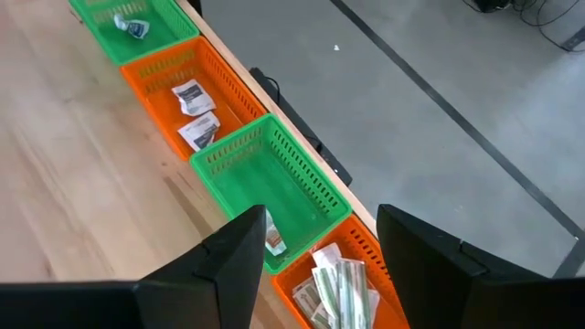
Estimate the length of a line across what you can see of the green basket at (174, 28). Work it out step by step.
Actual size: about 13.3 cm
Edges: (92, 32), (198, 32)
Apparent size = 198 - 92 = 106 px
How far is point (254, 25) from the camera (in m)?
1.674
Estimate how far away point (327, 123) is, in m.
1.481
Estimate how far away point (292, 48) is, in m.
1.653
